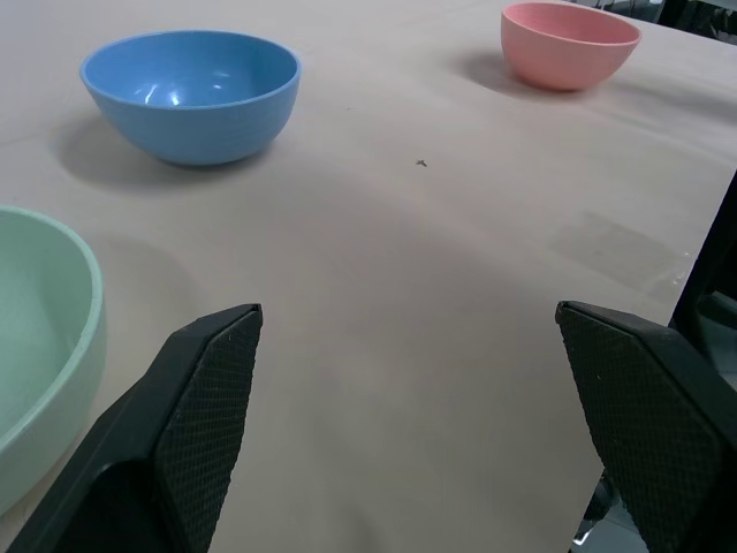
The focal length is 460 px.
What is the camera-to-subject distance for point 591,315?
9.0cm

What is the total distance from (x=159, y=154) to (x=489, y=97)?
0.947ft

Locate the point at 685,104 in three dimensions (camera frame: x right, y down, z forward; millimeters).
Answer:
(314, -173, 444)

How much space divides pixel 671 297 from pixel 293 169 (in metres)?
0.23

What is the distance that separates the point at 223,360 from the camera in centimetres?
7.9

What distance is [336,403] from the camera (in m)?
0.18

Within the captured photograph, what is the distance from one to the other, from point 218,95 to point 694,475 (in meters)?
0.35

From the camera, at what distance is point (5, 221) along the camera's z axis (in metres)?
0.17

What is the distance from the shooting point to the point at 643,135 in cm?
38.5

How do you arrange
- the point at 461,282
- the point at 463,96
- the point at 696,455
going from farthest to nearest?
the point at 463,96, the point at 461,282, the point at 696,455

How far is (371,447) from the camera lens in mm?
166

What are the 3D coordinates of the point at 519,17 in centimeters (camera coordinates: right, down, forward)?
(15.0, -25.8, 44.4)

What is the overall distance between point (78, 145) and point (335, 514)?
28.2cm

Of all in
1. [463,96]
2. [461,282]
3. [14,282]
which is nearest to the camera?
[14,282]

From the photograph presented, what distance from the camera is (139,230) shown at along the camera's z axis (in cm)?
23.9

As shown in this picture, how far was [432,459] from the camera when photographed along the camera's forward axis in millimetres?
165

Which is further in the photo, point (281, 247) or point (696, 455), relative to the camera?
point (281, 247)

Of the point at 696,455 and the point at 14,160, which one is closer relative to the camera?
the point at 696,455

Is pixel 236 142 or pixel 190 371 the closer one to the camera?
pixel 190 371

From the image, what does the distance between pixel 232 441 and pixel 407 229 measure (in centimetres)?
19.6

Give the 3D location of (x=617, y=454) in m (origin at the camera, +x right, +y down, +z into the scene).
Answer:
(0.044, 0.031, 0.080)

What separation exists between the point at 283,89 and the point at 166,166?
0.290 feet

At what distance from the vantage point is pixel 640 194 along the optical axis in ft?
1.04
